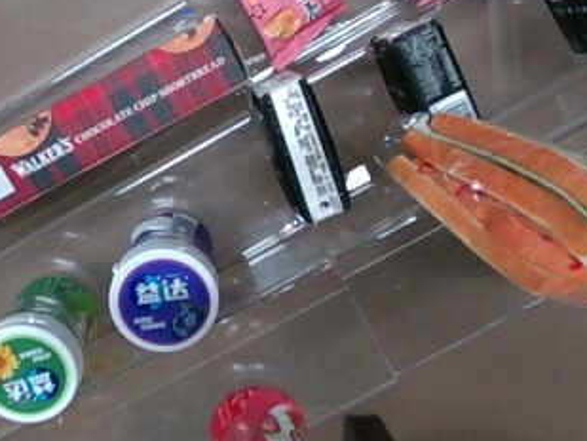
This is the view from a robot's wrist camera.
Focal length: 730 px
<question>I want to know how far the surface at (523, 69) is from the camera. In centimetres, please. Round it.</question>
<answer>52</answer>
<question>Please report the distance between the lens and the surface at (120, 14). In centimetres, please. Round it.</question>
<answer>48</answer>
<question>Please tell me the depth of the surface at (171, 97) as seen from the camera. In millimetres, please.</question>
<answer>390</answer>
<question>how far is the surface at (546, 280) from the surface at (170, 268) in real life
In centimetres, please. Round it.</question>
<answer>16</answer>
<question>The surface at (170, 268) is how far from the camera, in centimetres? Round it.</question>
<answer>35</answer>
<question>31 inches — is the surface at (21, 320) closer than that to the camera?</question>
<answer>yes</answer>
